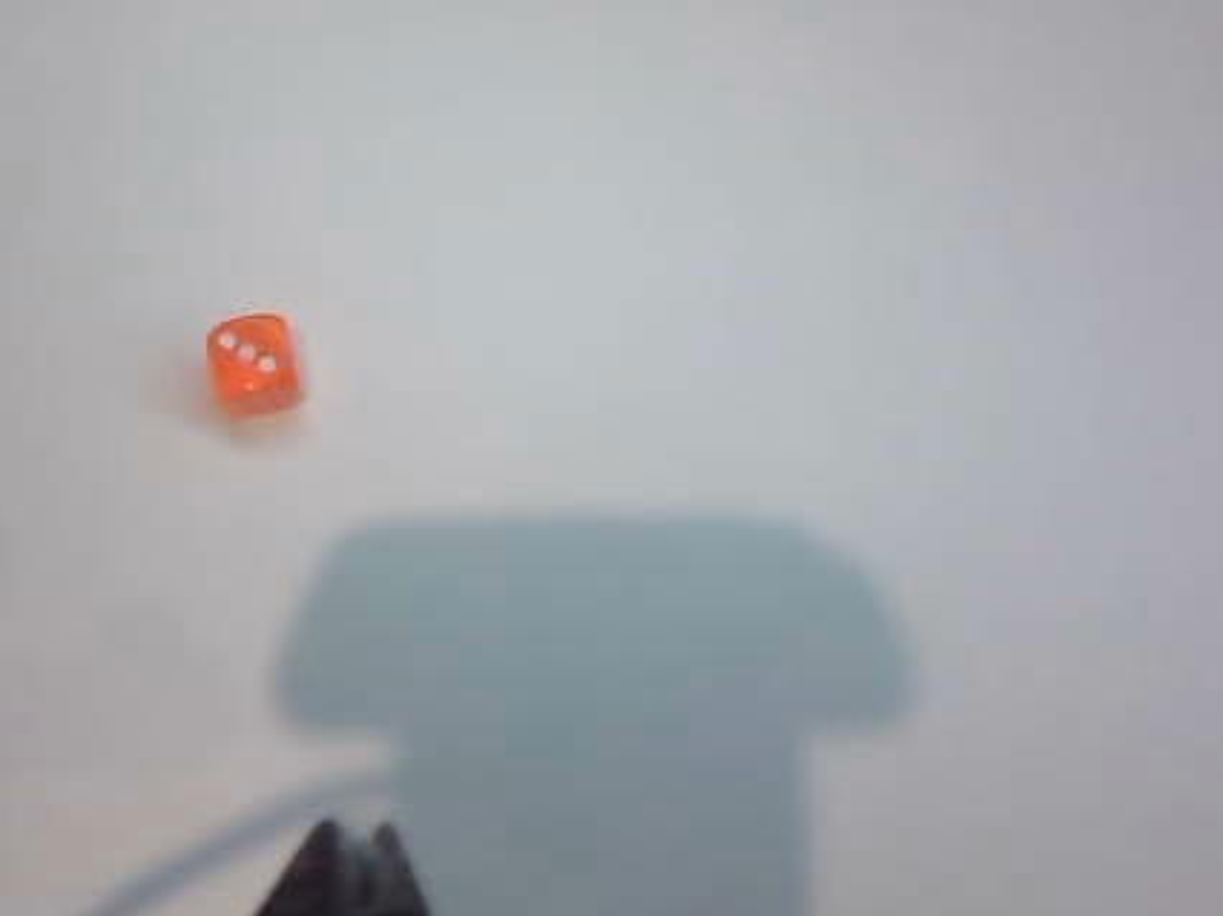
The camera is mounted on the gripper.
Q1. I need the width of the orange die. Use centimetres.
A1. 1.4 cm.

